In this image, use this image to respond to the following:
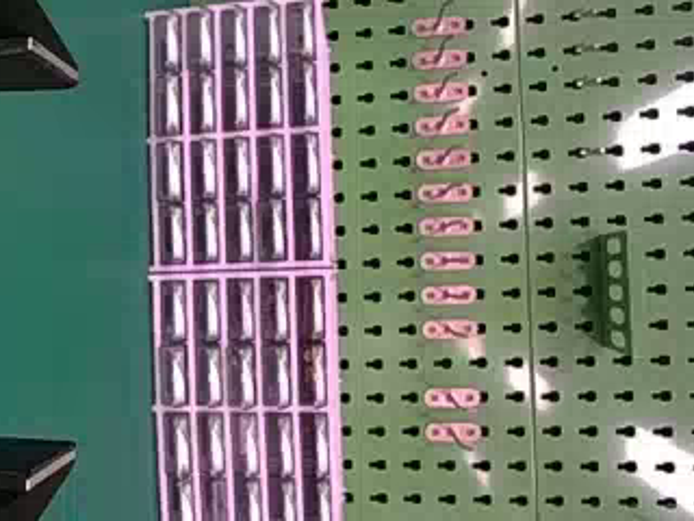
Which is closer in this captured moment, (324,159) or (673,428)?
(324,159)

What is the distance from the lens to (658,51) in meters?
0.702

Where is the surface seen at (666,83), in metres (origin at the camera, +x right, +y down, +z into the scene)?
(0.451, -0.250, 0.700)

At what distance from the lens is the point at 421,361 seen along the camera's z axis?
2.293 feet

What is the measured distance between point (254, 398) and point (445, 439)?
1.010 ft

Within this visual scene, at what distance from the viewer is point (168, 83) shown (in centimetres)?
55.7

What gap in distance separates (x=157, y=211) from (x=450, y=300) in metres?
0.425

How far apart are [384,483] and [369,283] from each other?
0.973ft

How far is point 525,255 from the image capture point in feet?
2.294

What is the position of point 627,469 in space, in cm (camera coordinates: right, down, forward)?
(39.9, 29.9, 69.6)

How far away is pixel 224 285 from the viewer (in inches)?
21.84

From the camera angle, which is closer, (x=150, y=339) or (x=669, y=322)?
(x=150, y=339)

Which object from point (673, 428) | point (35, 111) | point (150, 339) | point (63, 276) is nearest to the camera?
point (35, 111)

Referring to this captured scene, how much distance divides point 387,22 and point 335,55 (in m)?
0.091

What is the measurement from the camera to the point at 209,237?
0.559 meters

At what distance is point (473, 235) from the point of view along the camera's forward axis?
27.64 inches

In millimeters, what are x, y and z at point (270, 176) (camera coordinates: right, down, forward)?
(-94, -101, 565)

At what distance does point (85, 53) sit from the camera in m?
0.438

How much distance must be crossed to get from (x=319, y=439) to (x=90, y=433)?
9.75 inches

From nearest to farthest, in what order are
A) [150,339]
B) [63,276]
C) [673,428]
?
[63,276] < [150,339] < [673,428]

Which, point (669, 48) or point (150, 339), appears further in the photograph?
point (669, 48)

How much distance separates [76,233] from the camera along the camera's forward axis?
412 millimetres

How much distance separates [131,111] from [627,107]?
0.674 m
